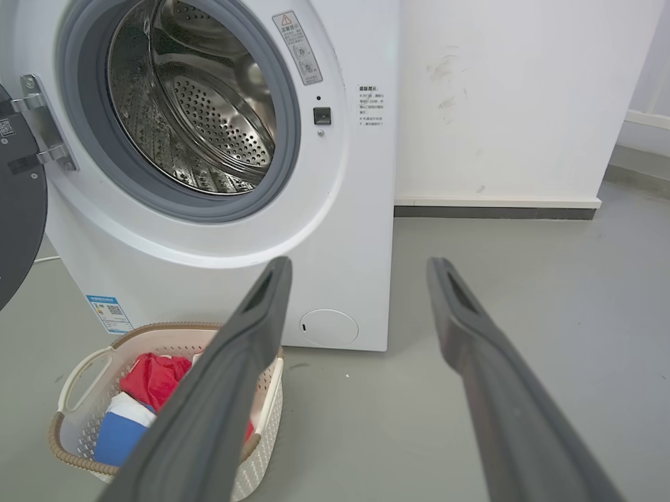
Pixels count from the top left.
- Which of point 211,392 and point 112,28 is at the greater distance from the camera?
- Point 112,28.
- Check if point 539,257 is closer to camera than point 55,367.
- No.
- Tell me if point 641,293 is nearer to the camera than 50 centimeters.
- No.
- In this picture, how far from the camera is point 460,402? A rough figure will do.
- 62 centimeters.
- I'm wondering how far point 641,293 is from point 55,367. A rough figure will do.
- 136 centimeters.
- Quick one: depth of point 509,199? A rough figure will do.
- 108 centimeters.
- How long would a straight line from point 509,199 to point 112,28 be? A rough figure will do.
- 107 centimeters.
